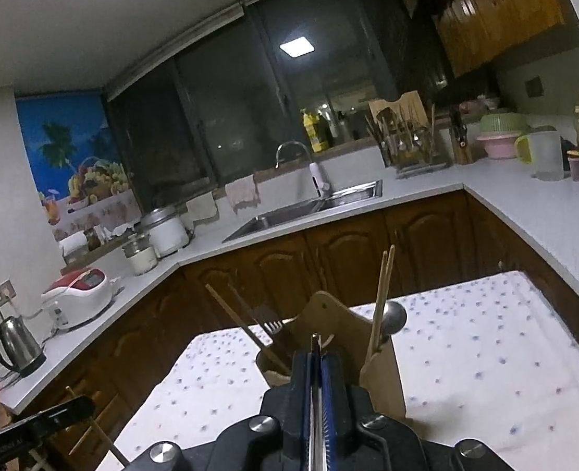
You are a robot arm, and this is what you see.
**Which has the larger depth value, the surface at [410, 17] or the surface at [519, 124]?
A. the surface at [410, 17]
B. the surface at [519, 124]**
A

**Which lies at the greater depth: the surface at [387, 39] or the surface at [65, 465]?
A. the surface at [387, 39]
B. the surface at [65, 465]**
A

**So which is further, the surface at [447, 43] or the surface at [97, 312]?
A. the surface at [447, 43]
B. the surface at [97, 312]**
A

